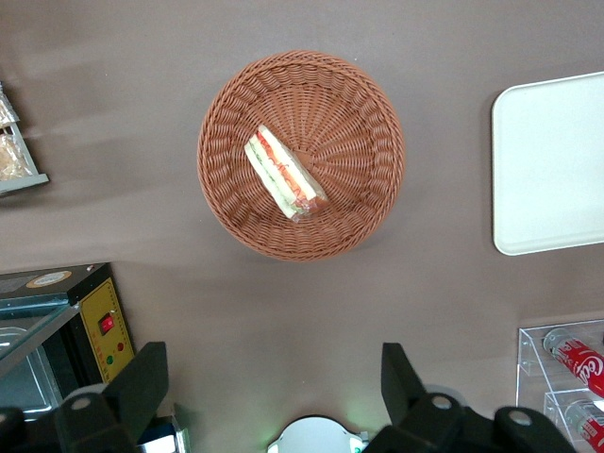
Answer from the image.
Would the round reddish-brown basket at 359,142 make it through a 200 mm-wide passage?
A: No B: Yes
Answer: A
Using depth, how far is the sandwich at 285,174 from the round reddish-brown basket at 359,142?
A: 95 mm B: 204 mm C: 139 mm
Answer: C
